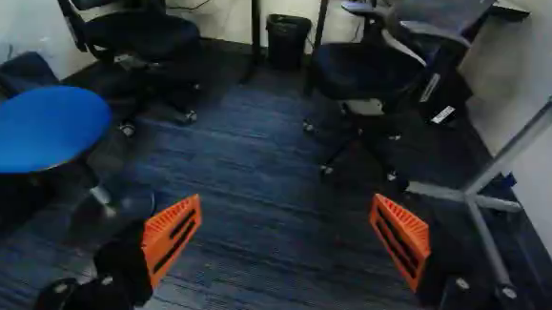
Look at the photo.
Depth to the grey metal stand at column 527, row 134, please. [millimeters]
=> Looks like 818 mm.
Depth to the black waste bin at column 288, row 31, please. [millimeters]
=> Looks like 1867 mm.
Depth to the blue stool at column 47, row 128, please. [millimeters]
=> Looks like 586 mm.
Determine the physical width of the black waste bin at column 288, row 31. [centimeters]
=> That'd be about 31.4 cm.
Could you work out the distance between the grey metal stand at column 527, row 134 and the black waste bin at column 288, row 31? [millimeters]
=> Around 1636 mm, point to point.
